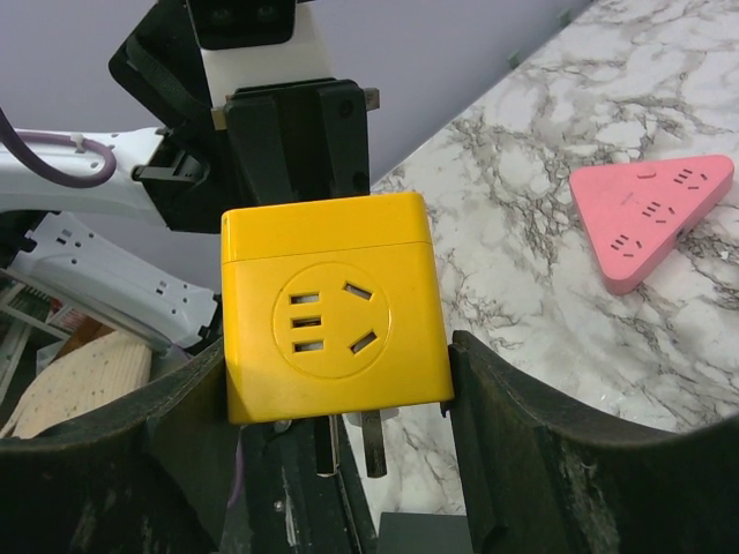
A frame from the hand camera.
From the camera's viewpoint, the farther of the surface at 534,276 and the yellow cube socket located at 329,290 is the surface at 534,276.
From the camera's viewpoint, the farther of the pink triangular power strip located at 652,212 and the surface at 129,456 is the pink triangular power strip located at 652,212.
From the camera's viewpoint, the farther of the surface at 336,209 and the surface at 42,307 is the surface at 42,307.
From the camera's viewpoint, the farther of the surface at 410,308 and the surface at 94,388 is the surface at 94,388.
